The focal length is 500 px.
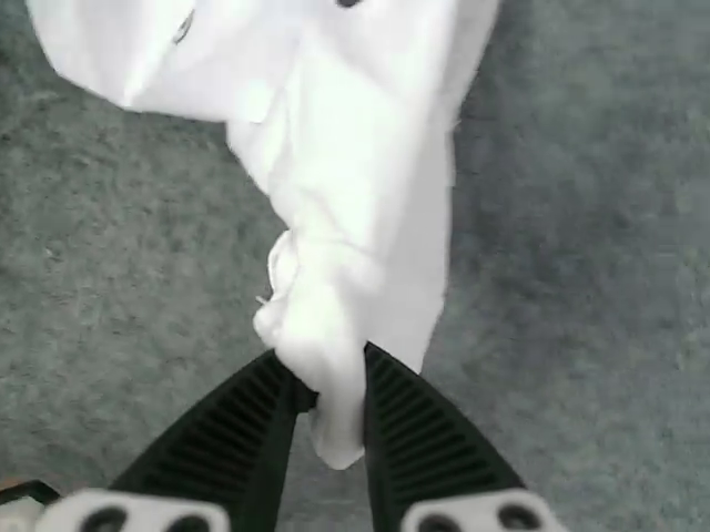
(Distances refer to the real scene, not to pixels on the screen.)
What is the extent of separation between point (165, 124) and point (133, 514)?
19.2 cm

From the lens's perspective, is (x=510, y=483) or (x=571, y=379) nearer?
(x=510, y=483)

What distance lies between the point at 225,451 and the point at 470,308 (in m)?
0.201

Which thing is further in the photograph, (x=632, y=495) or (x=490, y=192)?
(x=632, y=495)

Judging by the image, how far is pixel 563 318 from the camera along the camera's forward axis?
282mm

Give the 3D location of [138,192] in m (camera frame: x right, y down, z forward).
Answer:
(-0.104, -0.034, 0.230)

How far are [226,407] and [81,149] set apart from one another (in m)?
0.176

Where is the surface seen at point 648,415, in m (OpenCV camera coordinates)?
(0.174, 0.092, 0.310)

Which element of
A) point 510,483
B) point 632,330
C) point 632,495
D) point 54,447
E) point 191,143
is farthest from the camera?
point 632,495

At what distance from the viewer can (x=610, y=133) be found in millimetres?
258

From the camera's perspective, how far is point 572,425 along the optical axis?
30.3 centimetres

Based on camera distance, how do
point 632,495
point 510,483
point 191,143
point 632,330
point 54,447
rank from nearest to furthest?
1. point 510,483
2. point 191,143
3. point 54,447
4. point 632,330
5. point 632,495

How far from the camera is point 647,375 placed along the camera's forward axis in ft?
0.990

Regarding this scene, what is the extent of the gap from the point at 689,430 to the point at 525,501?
312 millimetres

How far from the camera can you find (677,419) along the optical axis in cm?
31.4

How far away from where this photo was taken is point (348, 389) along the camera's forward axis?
4.56 inches

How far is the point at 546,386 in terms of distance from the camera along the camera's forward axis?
292mm

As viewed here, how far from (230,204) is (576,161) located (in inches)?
6.94

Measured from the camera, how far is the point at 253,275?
0.249 meters

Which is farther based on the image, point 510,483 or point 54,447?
point 54,447

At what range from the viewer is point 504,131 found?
0.818 feet

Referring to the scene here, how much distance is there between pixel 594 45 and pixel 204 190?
0.657 feet

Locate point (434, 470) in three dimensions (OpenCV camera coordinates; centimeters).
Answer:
(1.2, 3.5, 8.6)
